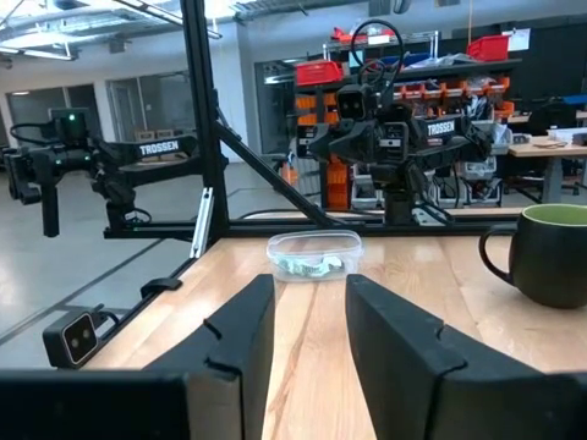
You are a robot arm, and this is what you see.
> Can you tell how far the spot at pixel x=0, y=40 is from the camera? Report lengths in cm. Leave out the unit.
456.4
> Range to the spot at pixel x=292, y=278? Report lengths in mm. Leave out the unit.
588
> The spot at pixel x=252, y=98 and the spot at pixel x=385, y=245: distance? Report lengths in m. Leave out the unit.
4.899
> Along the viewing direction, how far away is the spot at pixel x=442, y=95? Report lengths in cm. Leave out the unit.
212.6
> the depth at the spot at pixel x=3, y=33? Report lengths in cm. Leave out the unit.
448.0
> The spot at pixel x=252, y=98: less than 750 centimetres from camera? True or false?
True
